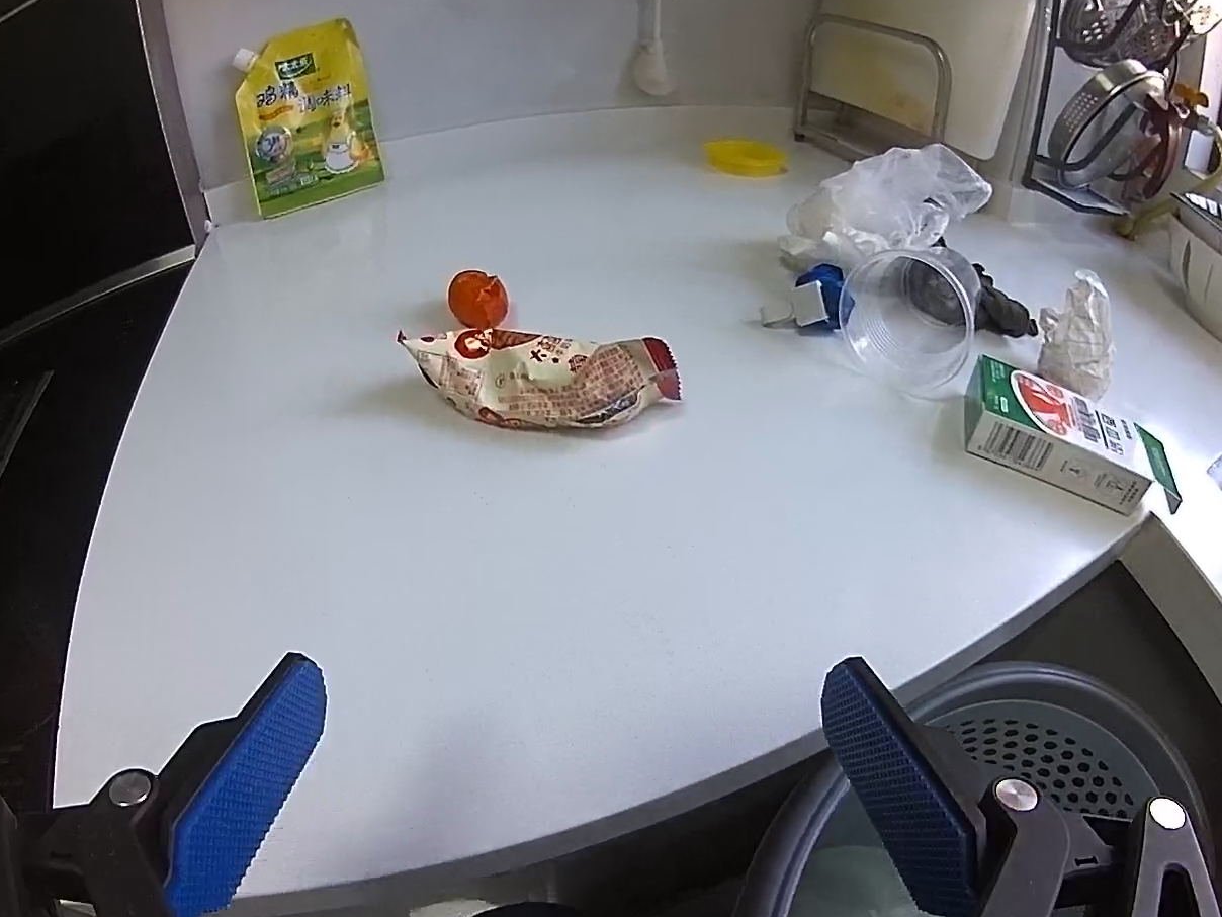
What would a ruler say the snack wrapper @ (545, 392) is, lengthwise, in mm? Digits only.
110
Identify the one closer to the camera: the yellow pouch @ (308, 118) or the snack wrapper @ (545, 392).
snack wrapper
Depth to the white counter @ (535, 559), please. Report lengths in mm. Digits only.
213
